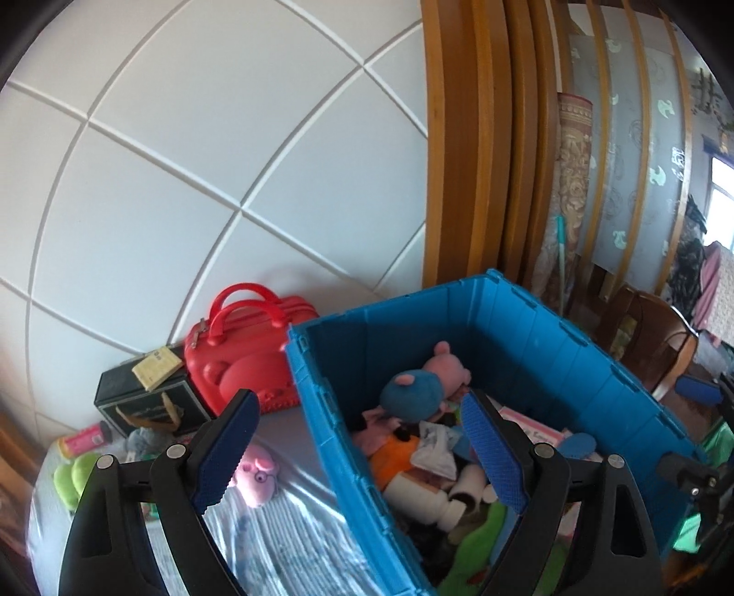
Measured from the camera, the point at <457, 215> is 64.7 centimeters away.
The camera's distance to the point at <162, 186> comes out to 40.8 centimeters.
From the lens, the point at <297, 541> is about 38.0 centimeters away.
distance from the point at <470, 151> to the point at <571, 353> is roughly 50.3 centimeters
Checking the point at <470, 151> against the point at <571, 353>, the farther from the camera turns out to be the point at <470, 151>.
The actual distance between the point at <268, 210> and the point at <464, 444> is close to 57.8 centimeters.
